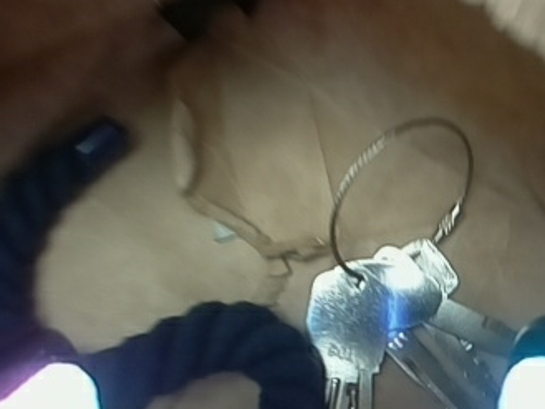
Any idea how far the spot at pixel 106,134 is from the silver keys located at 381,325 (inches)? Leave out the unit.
3.9

